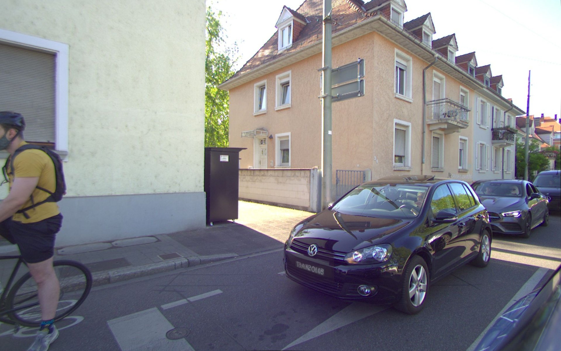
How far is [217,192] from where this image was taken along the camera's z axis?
748 centimetres

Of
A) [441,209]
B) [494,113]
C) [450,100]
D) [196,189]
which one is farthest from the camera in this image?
[494,113]

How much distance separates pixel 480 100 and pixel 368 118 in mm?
14026

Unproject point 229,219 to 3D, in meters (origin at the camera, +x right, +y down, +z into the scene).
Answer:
(-1.35, 1.28, 8.22)

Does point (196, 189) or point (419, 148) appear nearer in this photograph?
point (196, 189)

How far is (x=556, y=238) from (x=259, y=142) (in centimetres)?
1446

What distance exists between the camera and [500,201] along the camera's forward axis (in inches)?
290

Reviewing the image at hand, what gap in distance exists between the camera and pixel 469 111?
1963 cm

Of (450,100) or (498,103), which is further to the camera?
(498,103)

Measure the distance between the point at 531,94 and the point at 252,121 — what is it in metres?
31.3

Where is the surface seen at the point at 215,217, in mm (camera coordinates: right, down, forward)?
(-1568, 1125, 7449)

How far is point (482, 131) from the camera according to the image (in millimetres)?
21376

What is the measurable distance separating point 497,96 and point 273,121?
18.8m

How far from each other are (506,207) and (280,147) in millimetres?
11462

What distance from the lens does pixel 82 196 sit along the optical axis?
5.55 m

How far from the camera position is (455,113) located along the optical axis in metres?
15.3

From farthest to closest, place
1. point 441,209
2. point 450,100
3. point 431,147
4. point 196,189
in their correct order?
1. point 450,100
2. point 431,147
3. point 196,189
4. point 441,209

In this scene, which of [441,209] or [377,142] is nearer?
[441,209]

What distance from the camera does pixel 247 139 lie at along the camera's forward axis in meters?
19.3

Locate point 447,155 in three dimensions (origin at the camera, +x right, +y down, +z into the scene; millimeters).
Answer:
(10020, -932, 17044)

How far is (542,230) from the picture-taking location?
7.80m

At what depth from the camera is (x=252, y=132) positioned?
18.5m

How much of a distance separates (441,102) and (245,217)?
1452cm
